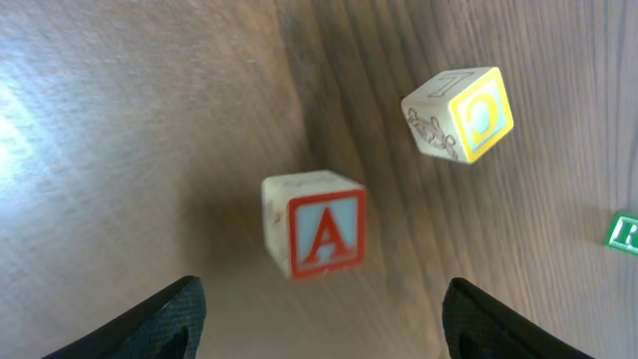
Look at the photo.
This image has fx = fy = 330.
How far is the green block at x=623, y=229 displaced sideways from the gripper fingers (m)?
0.242 m to the right.

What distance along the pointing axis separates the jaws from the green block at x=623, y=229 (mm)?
143 mm.

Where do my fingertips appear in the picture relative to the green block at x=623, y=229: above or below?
Below.

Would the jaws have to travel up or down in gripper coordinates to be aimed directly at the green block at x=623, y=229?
Down.

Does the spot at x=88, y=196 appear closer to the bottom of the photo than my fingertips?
No.

